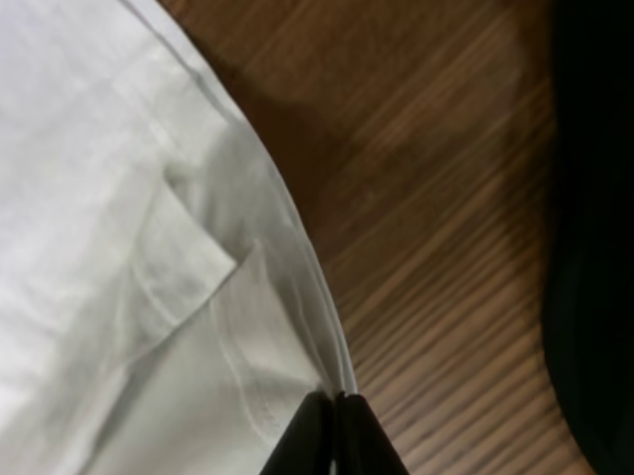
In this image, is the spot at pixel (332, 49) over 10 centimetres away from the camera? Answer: yes
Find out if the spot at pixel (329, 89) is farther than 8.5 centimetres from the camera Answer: yes
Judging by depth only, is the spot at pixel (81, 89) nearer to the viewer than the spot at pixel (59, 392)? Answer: yes
